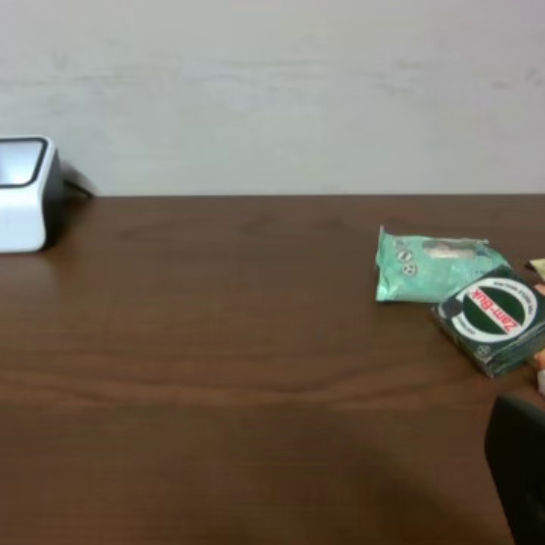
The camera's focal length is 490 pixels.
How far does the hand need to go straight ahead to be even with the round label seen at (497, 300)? Approximately 0.245 m.
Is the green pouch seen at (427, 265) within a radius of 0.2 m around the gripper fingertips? No.
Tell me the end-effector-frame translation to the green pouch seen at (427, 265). Right 0.167 m, then down 0.096 m, then forward 0.304 m.
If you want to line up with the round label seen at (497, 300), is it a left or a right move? Right.
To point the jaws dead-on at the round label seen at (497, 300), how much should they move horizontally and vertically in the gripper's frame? Right 0.197 m, then down 0.097 m.
